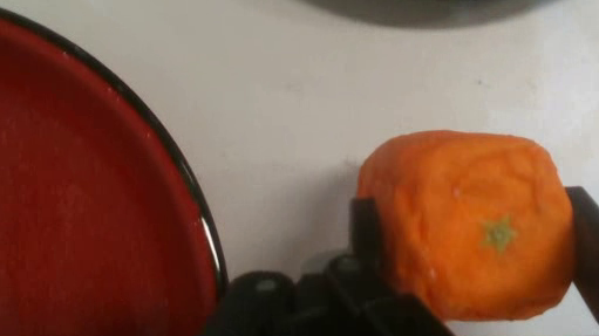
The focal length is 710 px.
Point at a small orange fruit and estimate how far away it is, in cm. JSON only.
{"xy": [472, 223], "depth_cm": 16.0}
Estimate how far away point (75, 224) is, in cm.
26.3
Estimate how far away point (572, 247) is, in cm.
16.3
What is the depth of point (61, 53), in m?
0.243
